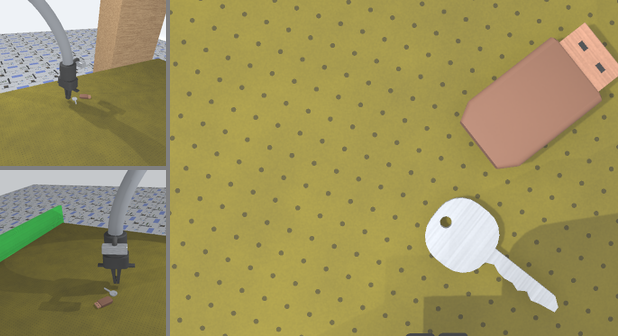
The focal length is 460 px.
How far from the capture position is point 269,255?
16.5 cm

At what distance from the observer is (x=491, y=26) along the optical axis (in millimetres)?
157

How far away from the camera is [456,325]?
0.519 ft

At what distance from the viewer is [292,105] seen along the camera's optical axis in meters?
0.164

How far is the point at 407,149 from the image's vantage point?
0.525 ft

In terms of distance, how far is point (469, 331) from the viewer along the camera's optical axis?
0.158m

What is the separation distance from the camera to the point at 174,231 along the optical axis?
16.8 centimetres

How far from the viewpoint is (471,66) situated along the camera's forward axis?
0.158 meters

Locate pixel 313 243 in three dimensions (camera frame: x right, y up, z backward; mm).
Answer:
(-27, -26, -163)

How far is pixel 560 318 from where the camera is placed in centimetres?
15.5
